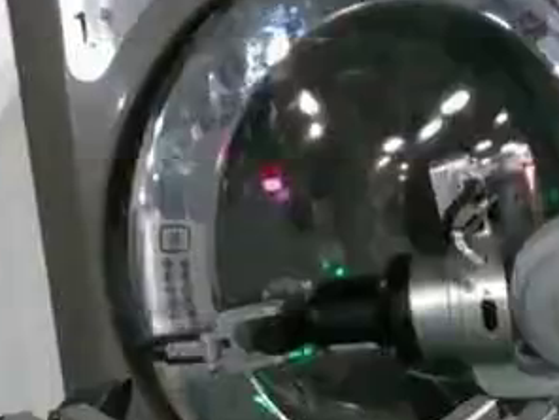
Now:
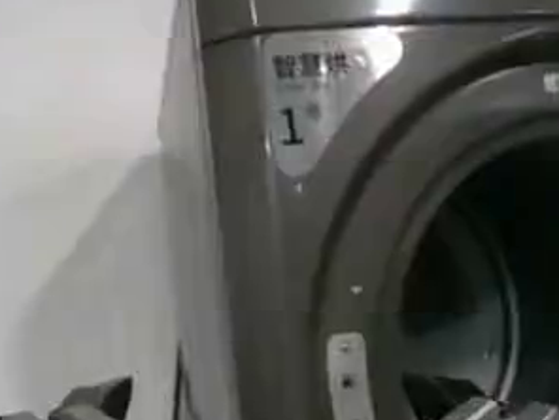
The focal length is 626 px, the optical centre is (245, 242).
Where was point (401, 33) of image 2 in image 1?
out of view
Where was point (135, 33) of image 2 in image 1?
out of view
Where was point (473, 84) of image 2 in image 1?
out of view
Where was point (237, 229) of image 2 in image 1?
[40, 133]
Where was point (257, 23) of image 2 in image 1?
out of view
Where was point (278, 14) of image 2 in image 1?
out of view
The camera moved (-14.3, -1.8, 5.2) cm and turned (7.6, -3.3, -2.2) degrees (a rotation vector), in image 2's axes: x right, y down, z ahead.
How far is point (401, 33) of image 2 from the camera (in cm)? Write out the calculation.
Match in image 1: out of view, so can't triangulate
Depth ~ 54.5 cm
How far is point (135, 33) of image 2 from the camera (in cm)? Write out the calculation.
Match in image 1: out of view, so can't triangulate
Depth ~ 131.4 cm
